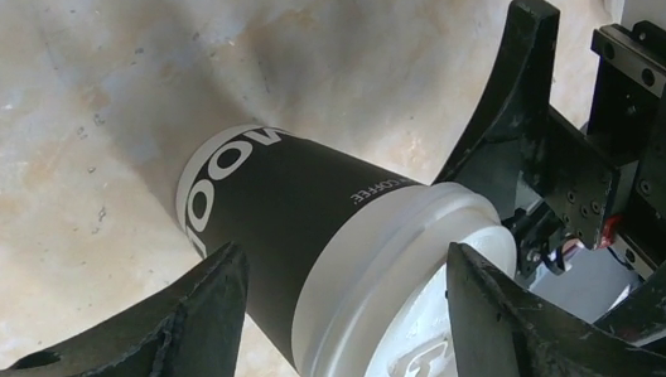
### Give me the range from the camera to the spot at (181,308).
~0.097 m

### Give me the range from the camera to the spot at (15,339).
~0.210 m

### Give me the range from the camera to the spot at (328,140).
~0.276 m

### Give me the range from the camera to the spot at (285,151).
~0.203 m

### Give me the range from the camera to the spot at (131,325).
~0.090 m

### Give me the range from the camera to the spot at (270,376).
~0.334 m

